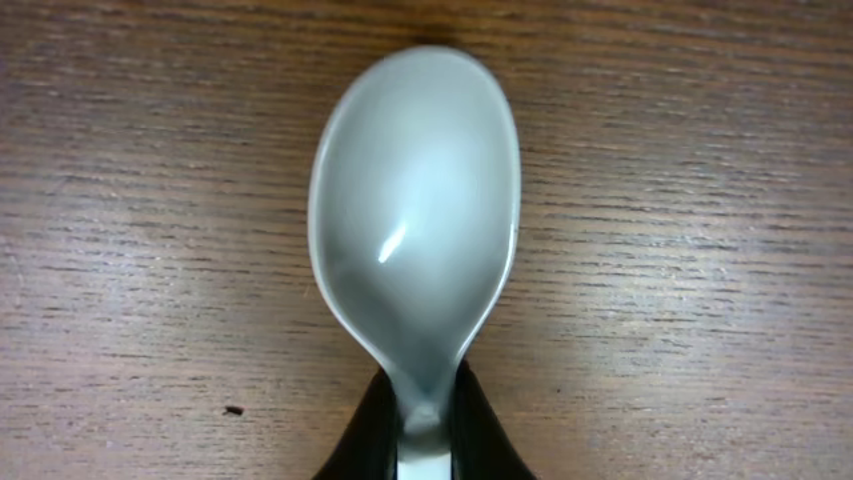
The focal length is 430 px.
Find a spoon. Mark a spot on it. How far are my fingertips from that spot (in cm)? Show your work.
Where the fingertips would meet: at (424, 393), depth ≈ 9.5 cm
Spoon: at (416, 194), depth ≈ 7.1 cm
Ahead = object depth − fingertip depth = 7.1 − 9.5 = -2.4 cm
Right of the fingertips ≈ -0.1 cm
Down from the fingertips ≈ -4.1 cm
Total distance = √(ahead² + right² + down²) = √((-2.4)² + (-0.1)² + (-4.1)²) = 4.8 cm
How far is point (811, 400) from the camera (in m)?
0.102
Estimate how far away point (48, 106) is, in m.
0.066
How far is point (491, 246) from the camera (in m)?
0.076
